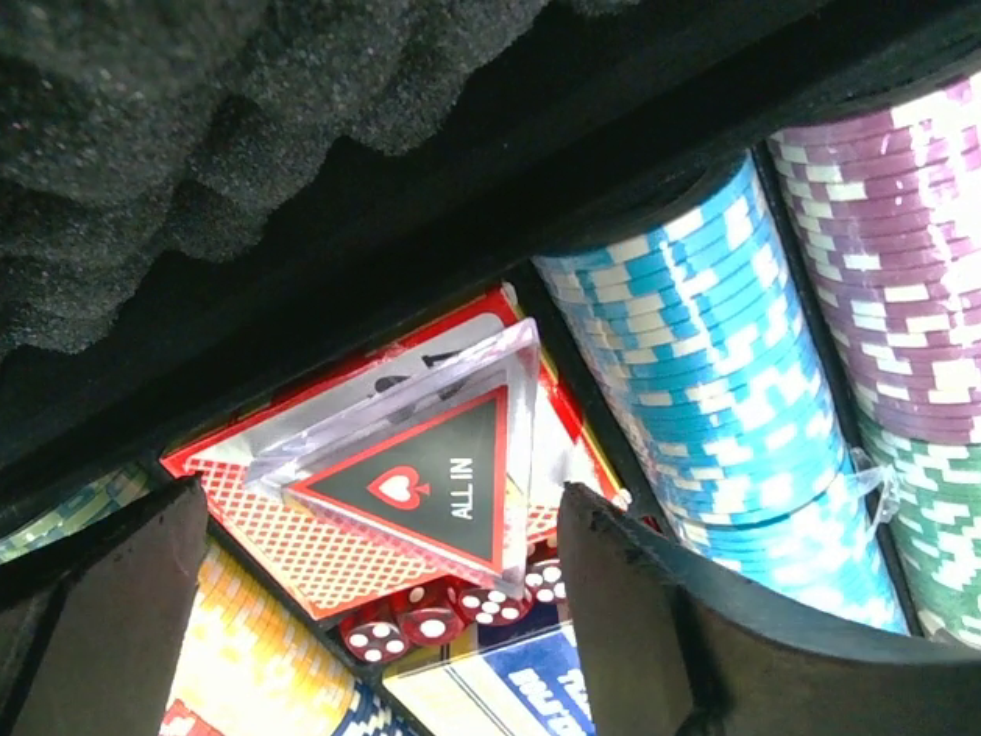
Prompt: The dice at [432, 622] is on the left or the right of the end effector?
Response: Right, judging by the image.

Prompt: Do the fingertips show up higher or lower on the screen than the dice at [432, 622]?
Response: In the 2D image, the fingertips appear higher than the dice at [432, 622].

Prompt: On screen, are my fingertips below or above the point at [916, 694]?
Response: In the picture, the fingertips are above the point at [916, 694].

